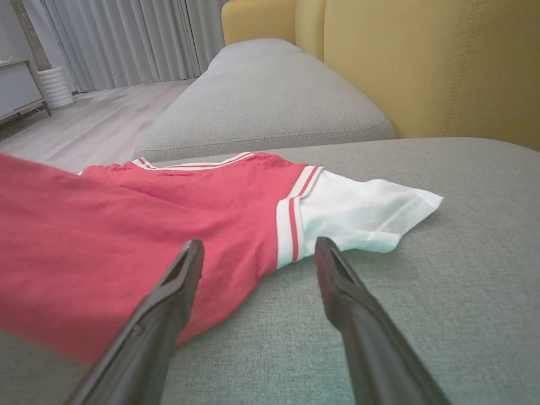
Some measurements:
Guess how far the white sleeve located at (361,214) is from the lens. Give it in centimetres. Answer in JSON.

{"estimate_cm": 20.3}

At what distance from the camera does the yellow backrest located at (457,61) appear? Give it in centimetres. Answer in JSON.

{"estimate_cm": 46.3}

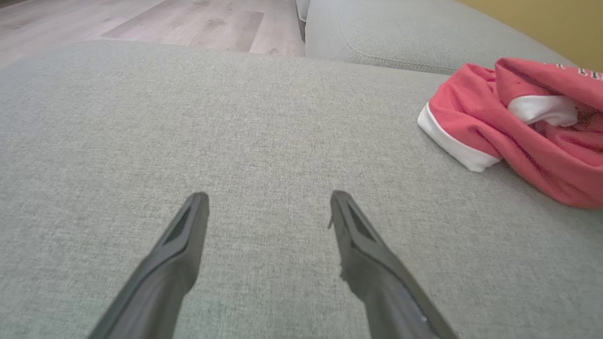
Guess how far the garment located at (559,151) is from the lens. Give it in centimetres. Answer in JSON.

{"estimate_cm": 19.3}

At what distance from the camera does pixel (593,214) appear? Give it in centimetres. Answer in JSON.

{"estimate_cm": 20.8}

